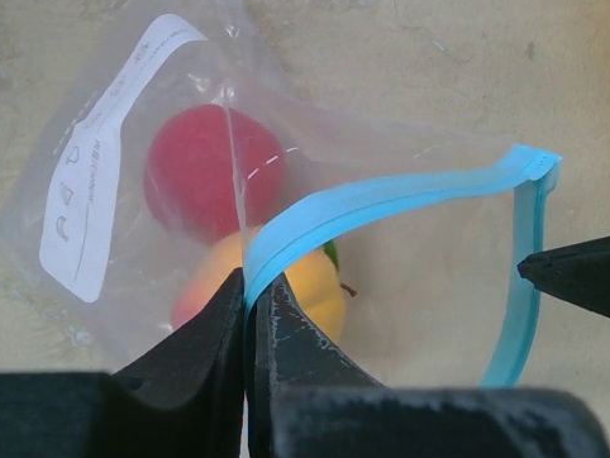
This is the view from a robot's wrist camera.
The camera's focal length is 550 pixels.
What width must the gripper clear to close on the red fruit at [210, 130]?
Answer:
7.6 cm
